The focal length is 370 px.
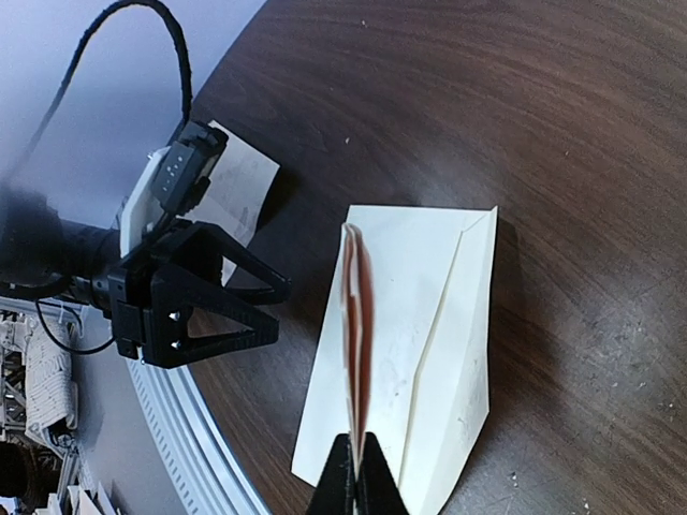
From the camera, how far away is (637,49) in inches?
6.81

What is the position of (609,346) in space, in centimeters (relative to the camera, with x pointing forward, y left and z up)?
(16.0, -14.3, -5.0)

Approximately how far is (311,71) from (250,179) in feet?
0.454

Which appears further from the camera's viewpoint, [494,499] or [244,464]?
[244,464]

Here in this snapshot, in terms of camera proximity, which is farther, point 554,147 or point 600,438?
point 554,147

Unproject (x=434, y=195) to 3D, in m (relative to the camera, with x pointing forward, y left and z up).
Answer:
(0.245, -0.059, 0.041)

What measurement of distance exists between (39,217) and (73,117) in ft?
1.455

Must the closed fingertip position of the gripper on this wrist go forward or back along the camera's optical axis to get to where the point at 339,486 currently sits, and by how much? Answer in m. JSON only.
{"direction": "back", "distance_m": 0.027}

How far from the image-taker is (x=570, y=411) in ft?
0.536

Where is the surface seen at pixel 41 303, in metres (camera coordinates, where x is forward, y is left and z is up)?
(0.568, 0.642, -0.100)

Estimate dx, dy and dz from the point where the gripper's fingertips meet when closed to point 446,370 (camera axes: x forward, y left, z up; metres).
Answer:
(0.119, -0.058, -0.017)

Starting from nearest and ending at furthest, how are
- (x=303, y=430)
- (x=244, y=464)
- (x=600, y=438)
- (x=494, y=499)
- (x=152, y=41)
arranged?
(x=600, y=438), (x=494, y=499), (x=303, y=430), (x=244, y=464), (x=152, y=41)

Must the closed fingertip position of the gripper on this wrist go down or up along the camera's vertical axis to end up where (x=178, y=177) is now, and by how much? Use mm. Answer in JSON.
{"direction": "up", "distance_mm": 98}

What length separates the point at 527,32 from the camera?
22.6 cm

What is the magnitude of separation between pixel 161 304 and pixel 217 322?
184 mm

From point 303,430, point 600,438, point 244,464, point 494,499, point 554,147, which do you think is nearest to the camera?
point 600,438

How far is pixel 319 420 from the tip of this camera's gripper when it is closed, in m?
0.176

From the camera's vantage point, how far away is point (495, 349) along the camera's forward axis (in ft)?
0.650

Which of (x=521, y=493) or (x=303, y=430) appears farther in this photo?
(x=303, y=430)

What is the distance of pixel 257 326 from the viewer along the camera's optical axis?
21.2 cm

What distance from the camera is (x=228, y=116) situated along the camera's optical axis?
1.423ft

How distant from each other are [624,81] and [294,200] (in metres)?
0.284

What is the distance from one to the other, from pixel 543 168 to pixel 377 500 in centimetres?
21.2

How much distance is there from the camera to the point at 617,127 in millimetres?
178

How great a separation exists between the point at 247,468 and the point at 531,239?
0.297 meters

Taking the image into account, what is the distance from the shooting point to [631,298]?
15.8 centimetres

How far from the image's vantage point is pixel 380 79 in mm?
298
